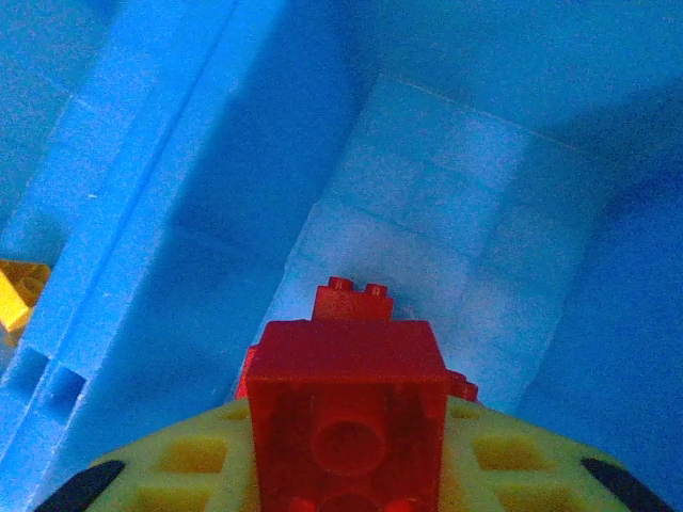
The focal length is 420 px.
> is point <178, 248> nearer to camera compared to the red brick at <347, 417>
no
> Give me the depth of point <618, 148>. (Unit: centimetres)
From the lens, point <618, 148> is about 17.6 centimetres away.
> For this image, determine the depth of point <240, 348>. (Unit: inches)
From the lens, point <240, 348> is about 7.5 inches away.
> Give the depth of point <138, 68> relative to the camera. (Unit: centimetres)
The camera is separated from point <138, 68> by 22.7 centimetres.
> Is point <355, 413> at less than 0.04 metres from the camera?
no
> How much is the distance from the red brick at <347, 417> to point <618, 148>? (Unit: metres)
From the red brick at <347, 417> to point <618, 148> it is 0.176 metres.
